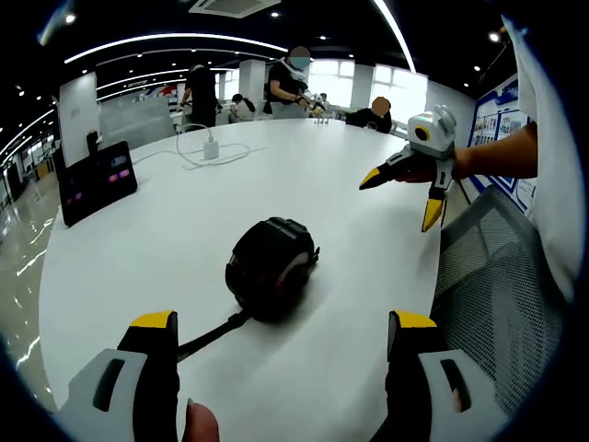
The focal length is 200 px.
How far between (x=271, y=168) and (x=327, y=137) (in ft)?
1.88

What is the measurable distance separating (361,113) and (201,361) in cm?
212.7

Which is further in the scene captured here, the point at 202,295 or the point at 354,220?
the point at 354,220

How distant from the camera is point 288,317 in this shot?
0.18 meters

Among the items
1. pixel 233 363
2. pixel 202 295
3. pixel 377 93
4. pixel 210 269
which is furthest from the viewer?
pixel 377 93

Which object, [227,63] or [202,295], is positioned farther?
[227,63]

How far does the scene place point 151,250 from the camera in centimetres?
23.2

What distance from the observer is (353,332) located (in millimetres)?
170

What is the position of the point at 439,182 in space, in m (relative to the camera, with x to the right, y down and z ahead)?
(0.220, -0.060, 0.220)

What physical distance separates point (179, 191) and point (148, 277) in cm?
23.5

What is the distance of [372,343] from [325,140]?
2.850 ft

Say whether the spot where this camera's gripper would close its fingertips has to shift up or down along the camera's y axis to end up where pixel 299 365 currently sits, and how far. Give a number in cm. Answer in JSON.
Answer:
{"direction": "down", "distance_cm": 7.0}

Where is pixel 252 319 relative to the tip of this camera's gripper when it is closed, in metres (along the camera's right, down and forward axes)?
(-0.041, 0.038, 0.061)

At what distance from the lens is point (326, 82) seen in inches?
191.72

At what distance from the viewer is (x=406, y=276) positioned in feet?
0.76

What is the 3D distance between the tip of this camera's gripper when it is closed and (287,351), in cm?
7.2

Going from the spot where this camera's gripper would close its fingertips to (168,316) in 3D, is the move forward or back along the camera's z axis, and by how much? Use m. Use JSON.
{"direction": "back", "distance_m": 0.032}

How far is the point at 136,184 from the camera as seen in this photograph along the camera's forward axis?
36.8cm

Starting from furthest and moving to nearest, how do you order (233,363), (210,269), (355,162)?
(355,162) > (210,269) > (233,363)

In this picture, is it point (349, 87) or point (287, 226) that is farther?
point (349, 87)

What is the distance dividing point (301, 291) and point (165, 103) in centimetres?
130.1

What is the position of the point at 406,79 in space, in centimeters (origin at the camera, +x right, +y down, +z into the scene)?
(318.4, -394.2, 349.5)

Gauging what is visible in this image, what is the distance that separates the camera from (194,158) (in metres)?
0.54

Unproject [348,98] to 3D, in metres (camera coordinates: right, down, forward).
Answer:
(1.746, -3.732, 4.772)

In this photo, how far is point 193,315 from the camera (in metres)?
0.17

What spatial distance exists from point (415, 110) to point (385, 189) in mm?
5465

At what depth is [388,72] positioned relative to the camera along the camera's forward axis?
12.042ft
